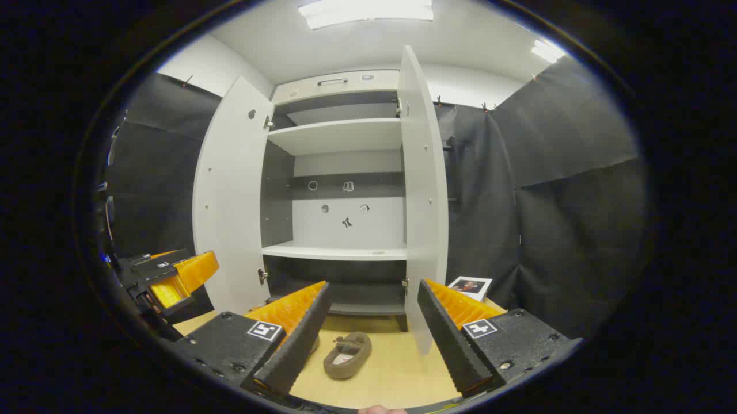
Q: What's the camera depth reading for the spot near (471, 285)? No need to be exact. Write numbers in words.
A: Twenty-six inches
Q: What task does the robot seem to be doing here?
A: It may be picking up the brown shoe from the floor to put it in the open cabinet.
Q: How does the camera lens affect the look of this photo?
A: It gives a round, wide fisheye view with curved lines and black corners.
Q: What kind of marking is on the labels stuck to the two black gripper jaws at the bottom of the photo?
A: Black and white symbols
